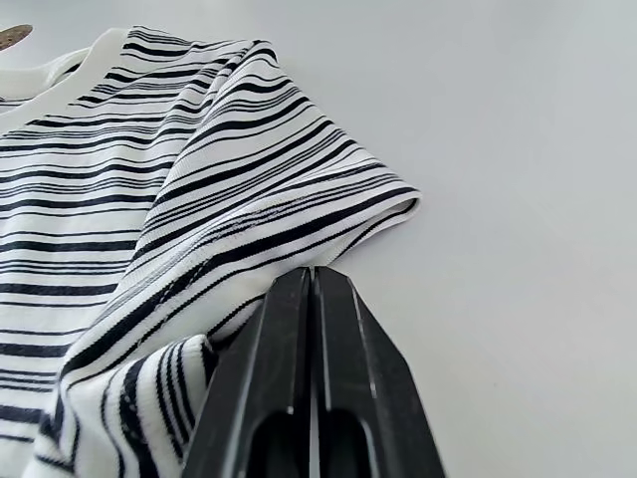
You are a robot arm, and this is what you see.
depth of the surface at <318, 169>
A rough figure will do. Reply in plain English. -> The surface at <318, 169> appears at a camera distance of 11 cm.
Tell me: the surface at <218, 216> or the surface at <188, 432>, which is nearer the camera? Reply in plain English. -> In the comparison between the surface at <218, 216> and the surface at <188, 432>, the closer to the camera is the surface at <188, 432>.
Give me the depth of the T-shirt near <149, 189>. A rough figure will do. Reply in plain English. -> The estimated depth of the T-shirt near <149, 189> from the camera is 11 cm.
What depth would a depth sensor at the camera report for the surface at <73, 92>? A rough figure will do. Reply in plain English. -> The image puts the surface at <73, 92> at a depth of 15 cm.
